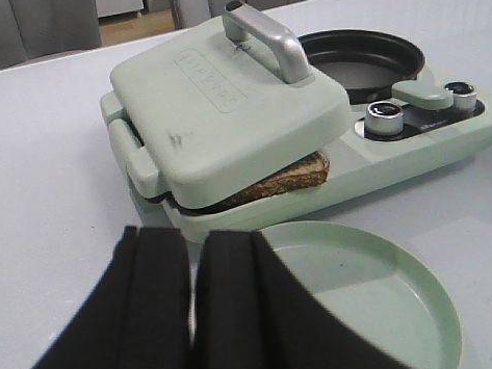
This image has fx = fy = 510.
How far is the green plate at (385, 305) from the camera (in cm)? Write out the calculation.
Real size ≈ 15.6 cm
Opposite edges: (285, 223), (462, 350)
Apparent size = √((462 - 285)² + (350 - 223)²) = 218 px
Distance = focal length · real size / apparent size = 510 · 15.6 / 218 = 36.5 cm
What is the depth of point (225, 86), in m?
0.464
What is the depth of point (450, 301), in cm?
35.5
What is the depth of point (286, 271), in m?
0.094
